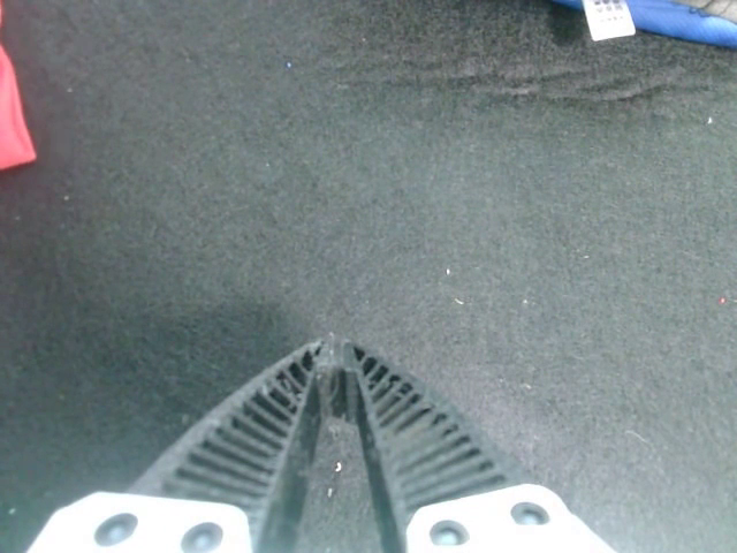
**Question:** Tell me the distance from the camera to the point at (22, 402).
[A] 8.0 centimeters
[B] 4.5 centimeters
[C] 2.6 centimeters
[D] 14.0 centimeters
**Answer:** D

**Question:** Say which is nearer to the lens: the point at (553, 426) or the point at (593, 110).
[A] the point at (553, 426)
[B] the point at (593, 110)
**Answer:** A

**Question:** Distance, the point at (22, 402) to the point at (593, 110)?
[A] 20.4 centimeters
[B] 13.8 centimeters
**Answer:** A

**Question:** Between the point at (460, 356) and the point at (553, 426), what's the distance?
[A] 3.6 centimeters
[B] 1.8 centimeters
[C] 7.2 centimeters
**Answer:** A

